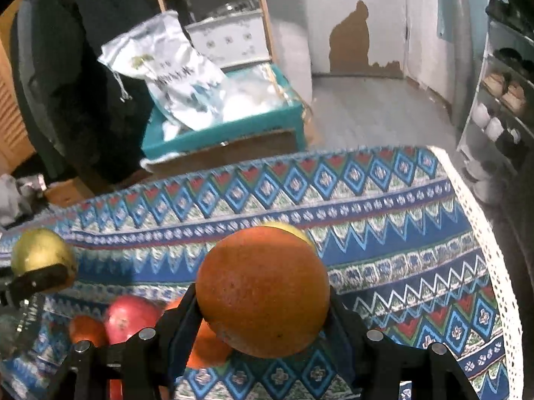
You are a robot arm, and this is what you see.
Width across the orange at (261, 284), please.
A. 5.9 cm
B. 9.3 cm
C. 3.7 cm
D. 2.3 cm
A.

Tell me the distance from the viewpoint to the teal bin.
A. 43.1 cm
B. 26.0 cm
A.

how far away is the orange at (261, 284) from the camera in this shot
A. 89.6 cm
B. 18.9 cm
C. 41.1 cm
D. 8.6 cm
D.

